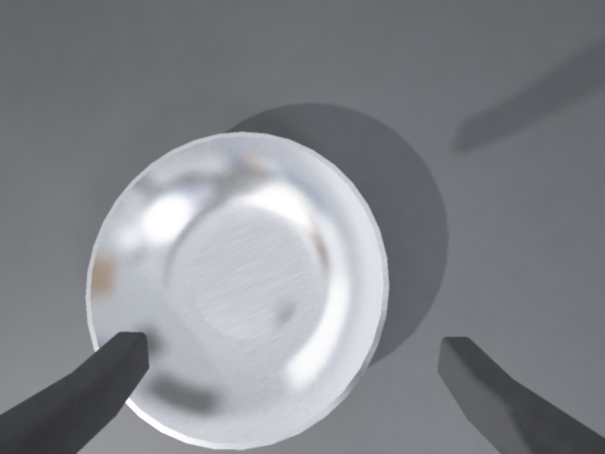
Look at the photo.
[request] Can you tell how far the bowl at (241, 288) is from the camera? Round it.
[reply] about 24 centimetres
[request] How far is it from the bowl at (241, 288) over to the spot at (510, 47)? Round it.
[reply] about 26 centimetres
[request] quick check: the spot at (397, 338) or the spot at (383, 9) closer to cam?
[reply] the spot at (397, 338)
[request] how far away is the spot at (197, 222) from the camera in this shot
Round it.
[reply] about 25 centimetres
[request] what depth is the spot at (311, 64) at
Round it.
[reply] about 27 centimetres
